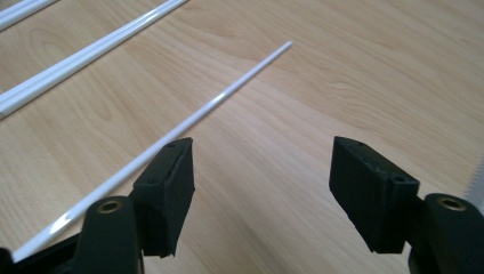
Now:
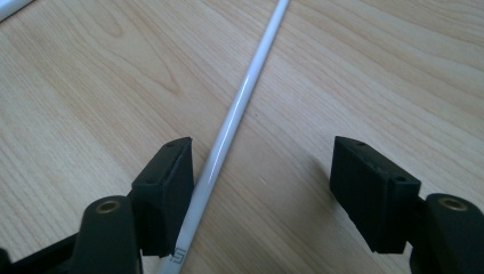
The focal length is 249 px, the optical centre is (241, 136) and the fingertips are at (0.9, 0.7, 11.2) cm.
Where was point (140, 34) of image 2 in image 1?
[124, 118]
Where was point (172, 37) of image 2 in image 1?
[147, 120]
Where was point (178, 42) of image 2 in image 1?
[151, 125]
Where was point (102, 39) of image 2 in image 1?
[95, 121]
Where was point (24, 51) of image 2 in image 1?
[36, 130]
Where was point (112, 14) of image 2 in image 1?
[104, 102]
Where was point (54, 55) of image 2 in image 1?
[58, 133]
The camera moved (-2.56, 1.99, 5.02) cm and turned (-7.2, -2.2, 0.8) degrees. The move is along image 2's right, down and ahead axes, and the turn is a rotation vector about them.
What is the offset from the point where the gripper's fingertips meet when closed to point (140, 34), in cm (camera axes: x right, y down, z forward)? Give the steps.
In image 1: (124, 118)
Lens distortion: small
Corrected for the turn = (124, 118) rotated by (7.2, 2.2, -0.8) degrees = (133, 88)
Disparity in y = 88 - 34 = 54 px
Pixels from centre = 88 - 136 = -48 px
Depth = (focal length · move down - pixels from centre · move ahead) / disparity = (249 · 1.99 - (-48) · 5.02) / 54 = (495.51 - (-240.96)) / 54 = 736.47 / 54 = 13.6 cm
Right of the camera = (x - centre x) · depth / focal length = (140 - 241) · 13.6 / 249 = -5.5 cm
Down from the camera = (y - centre y) · depth / focal length = (34 - 136) · 13.6 / 249 = -5.6 cm
Offset = (right, down, depth) - fingertips = (-5.5, -5.6, 13.6) - (0.9, 0.7, 11.2) = (-6.4, -6.3, 2.4) cm
Would the fingertips close on that exact spot? no
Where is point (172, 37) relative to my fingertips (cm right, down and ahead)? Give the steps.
In image 1: (147, 120)
Lens distortion: small
Corrected for the turn = (147, 120) rotated by (7.2, 2.2, -0.8) degrees = (156, 90)
Disparity in y = 90 - 37 = 53 px
Pixels from centre = 90 - 136 = -46 px
Depth = (focal length · move down - pixels from centre · move ahead) / disparity = (249 · 1.99 - (-46) · 5.02) / 53 = (495.51 - (-230.92)) / 53 = 726.43 / 53 = 13.7 cm
Right of the camera = (x - centre x) · depth / focal length = (172 - 241) · 13.7 / 249 = -3.8 cm
Down from the camera = (y - centre y) · depth / focal length = (37 - 136) · 13.7 / 249 = -5.4 cm
Offset = (right, down, depth) - fingertips = (-3.8, -5.4, 13.7) - (0.9, 0.7, 11.2) = (-4.7, -6.1, 2.5) cm
Would the fingertips close on that exact spot? no
